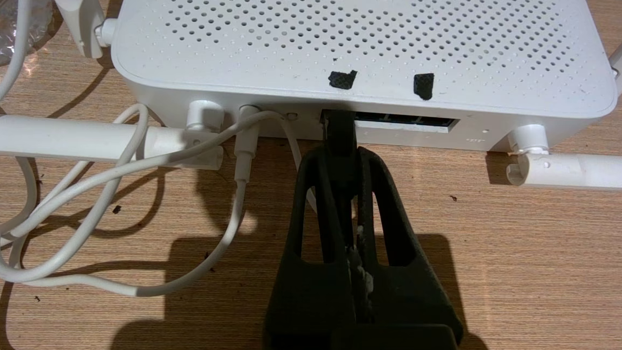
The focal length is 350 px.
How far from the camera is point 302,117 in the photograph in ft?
0.470

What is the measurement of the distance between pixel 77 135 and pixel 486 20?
16.9 centimetres

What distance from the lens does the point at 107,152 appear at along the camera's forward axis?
0.126 meters

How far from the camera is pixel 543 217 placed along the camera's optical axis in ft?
0.531

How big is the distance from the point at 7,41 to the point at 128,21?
0.073 m

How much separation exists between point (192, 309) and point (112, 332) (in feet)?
0.095

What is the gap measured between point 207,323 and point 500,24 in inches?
6.69

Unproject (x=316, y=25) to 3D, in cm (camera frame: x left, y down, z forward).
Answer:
(-0.2, -6.0, 13.9)

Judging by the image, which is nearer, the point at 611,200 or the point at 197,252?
the point at 197,252

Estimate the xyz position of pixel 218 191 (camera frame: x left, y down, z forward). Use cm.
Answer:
(4.0, 0.7, 14.9)

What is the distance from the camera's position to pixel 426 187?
16.1cm

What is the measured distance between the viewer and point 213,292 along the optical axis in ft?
0.440

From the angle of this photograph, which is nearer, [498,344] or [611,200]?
[498,344]

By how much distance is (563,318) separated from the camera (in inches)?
5.76

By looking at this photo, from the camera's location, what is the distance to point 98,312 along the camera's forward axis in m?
0.128

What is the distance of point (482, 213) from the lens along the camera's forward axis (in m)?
0.158

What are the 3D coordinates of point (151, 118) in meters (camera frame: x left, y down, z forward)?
(0.071, -0.025, 0.154)

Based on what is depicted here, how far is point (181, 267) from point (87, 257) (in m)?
0.037

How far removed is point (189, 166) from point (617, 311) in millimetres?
190

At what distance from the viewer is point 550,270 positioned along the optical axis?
154 millimetres
